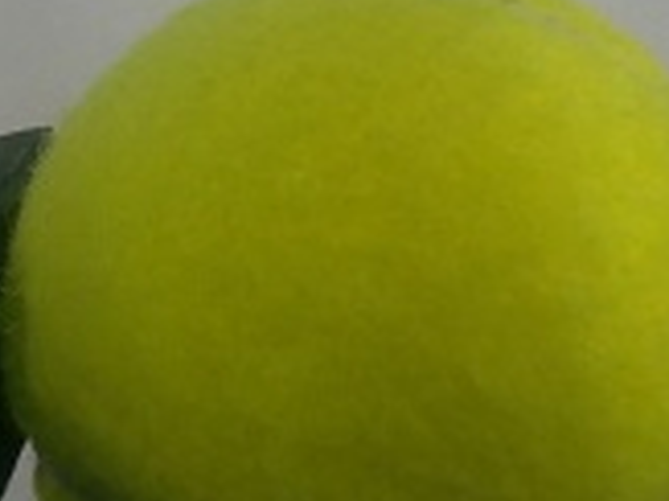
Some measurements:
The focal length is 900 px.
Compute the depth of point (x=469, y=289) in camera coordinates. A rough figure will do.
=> 6 centimetres
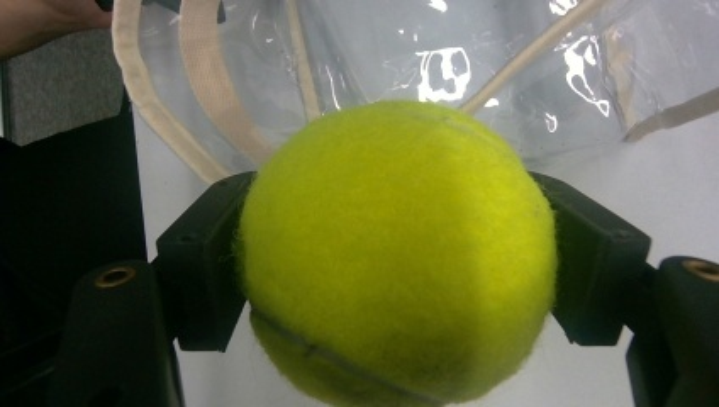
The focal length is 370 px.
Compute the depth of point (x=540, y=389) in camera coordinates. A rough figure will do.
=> 27 centimetres
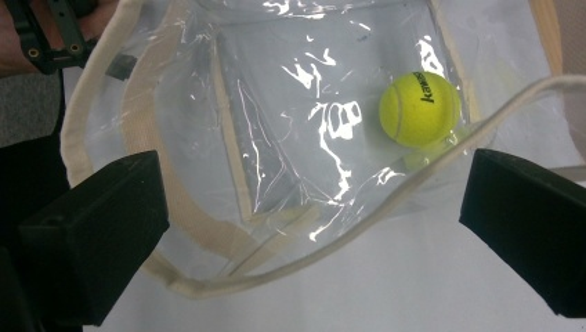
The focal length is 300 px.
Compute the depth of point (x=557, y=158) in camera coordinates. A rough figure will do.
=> 30 centimetres
